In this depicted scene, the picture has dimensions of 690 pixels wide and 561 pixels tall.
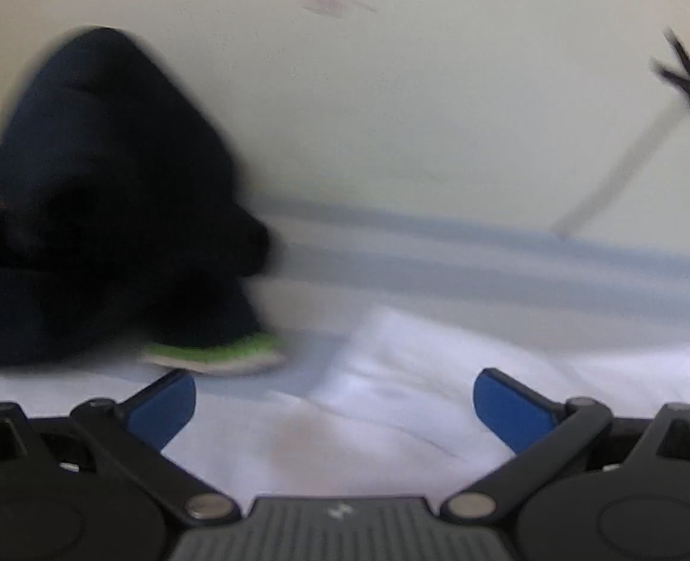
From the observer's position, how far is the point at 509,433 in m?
0.12

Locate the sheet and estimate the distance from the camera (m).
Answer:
(506, 265), 0.421 m

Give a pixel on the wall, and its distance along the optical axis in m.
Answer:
[328,99], 0.451 m

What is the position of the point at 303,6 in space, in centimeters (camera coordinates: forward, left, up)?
(39.7, 4.2, 28.0)

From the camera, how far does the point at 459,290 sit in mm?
367

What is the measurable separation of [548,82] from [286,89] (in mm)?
302

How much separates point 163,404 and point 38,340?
0.16m

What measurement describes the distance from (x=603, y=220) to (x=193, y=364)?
1.825ft

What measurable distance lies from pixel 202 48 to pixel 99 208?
0.28m

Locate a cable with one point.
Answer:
[620, 177]

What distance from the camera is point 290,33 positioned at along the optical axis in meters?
0.41

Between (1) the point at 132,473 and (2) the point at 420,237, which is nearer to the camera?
(1) the point at 132,473

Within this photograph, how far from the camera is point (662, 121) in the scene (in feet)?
1.55

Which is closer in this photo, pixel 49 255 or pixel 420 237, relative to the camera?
pixel 49 255

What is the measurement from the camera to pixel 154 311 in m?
0.25

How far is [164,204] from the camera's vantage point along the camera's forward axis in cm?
28.9

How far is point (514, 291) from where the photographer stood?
0.38m

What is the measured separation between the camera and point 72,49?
261 millimetres

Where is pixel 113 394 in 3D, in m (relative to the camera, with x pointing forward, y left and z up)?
(0.212, 0.124, -0.062)

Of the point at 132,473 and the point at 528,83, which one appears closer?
the point at 132,473
